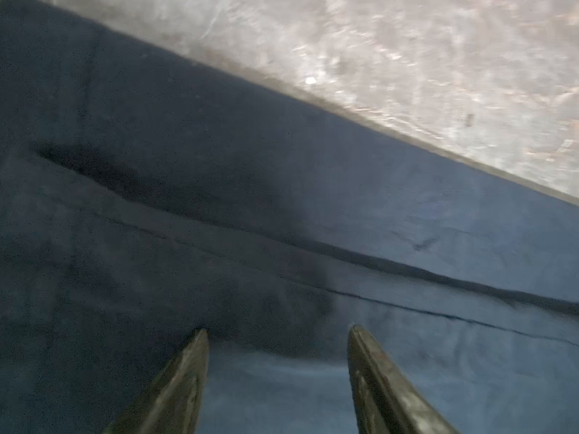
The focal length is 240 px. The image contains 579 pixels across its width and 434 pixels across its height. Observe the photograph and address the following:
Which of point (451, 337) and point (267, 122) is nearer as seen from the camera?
point (267, 122)

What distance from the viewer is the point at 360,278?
0.121 meters

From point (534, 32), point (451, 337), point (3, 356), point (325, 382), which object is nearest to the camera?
point (3, 356)

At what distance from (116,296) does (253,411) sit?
0.071m

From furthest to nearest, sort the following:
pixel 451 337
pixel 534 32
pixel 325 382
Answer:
1. pixel 534 32
2. pixel 451 337
3. pixel 325 382

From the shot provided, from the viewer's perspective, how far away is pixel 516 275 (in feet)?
0.552

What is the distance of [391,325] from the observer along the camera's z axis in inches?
4.93

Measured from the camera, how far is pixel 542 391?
0.514ft

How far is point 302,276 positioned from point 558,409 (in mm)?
191

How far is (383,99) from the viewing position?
0.133 metres

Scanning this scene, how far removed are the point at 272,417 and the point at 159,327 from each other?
61mm

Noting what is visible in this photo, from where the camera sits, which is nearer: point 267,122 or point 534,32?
point 267,122

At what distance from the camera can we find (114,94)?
0.085 metres

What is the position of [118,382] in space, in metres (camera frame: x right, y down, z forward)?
(-0.062, 0.056, 0.086)

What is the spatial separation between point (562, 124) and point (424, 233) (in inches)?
6.43

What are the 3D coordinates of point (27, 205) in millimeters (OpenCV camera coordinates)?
(-86, -3, 75)

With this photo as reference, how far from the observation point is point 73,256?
0.080m

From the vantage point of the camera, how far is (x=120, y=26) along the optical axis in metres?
0.088

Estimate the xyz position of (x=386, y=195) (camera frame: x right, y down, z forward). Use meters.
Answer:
(0.051, -0.011, 0.131)

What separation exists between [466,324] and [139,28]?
0.675 feet

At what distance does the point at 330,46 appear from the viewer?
12.1 cm

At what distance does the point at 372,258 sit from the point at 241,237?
68mm
